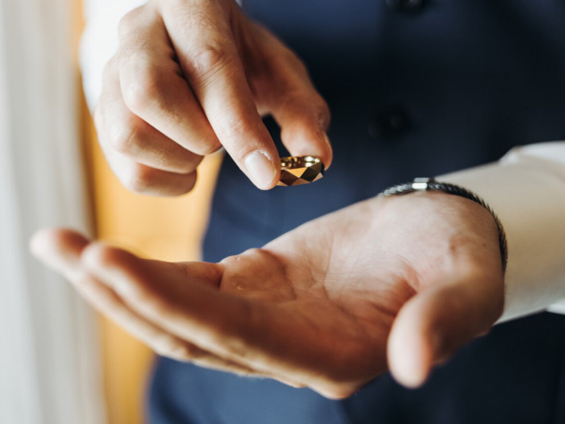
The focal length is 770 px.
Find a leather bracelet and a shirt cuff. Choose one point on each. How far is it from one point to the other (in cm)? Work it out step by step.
Leather bracelet: at (456, 193), depth ≈ 32.5 cm
Shirt cuff: at (535, 233), depth ≈ 32.8 cm
Offset across the image ≈ 3.8 cm
Depth offset = 32.8 − 32.5 = 0.3 cm
Distance = √(offset across the image² + depth offset²) = √(3.8² + 0.3²) = 3.8 cm
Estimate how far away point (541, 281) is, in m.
0.328
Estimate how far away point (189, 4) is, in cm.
32.0
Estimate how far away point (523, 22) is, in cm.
42.3
